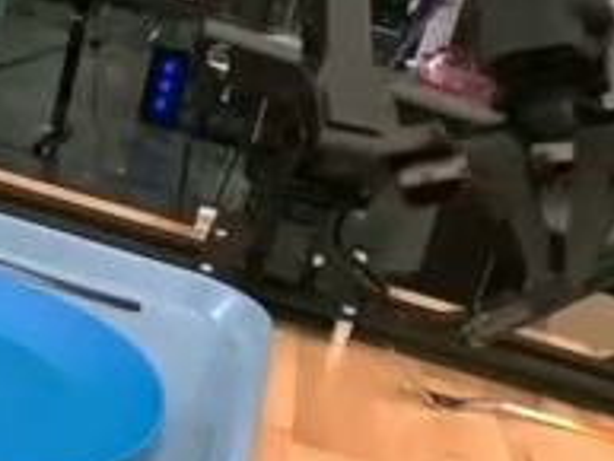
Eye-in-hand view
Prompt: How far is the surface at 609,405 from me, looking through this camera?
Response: around 79.5 cm

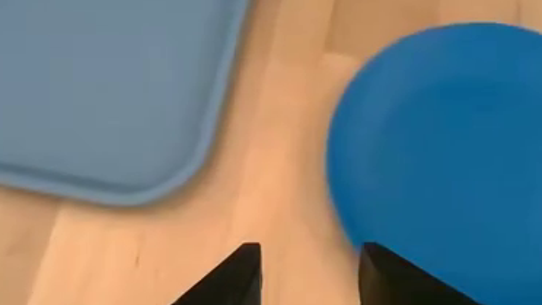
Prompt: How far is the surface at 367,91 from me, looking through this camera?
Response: around 39.9 cm

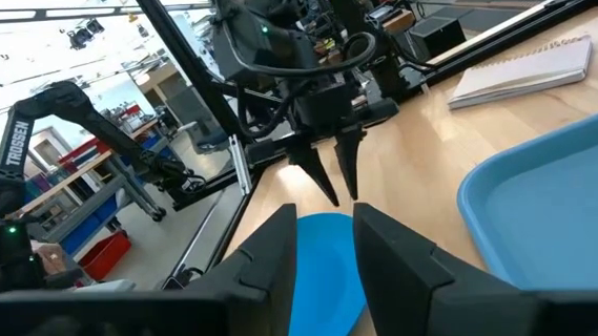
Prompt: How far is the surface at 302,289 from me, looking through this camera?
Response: around 36.7 cm

